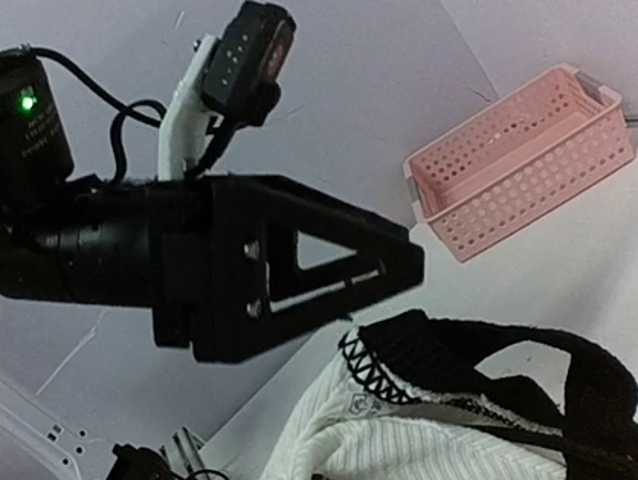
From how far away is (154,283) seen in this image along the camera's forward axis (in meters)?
0.189

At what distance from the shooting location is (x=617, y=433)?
0.316 feet

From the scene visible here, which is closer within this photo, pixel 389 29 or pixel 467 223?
pixel 467 223

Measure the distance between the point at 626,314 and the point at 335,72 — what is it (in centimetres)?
51.5

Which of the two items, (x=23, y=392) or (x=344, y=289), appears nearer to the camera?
(x=344, y=289)

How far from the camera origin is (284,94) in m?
0.713

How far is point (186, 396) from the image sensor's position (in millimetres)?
699

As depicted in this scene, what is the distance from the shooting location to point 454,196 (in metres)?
0.784

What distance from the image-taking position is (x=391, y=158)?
0.796 meters

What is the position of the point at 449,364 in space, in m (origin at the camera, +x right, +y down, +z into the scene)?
(0.026, 0.024, 0.100)

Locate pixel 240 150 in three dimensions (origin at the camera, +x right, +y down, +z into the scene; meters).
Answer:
(-0.105, -0.120, 0.693)

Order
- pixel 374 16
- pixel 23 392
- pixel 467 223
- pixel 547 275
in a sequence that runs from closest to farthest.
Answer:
pixel 23 392, pixel 547 275, pixel 467 223, pixel 374 16

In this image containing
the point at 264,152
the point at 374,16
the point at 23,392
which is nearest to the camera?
the point at 23,392

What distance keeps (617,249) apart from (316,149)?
0.427 metres

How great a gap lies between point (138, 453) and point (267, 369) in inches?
11.09

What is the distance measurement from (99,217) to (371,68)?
633mm

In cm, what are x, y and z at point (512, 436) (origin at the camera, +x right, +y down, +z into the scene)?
(3.8, 3.8, 9.2)

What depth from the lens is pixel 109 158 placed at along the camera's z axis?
0.623 m

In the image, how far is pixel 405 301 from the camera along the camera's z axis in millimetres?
669

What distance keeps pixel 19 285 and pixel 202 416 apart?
0.542m

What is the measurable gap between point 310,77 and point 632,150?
17.61 inches

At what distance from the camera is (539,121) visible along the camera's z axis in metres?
0.744

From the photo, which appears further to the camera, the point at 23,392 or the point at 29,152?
the point at 23,392
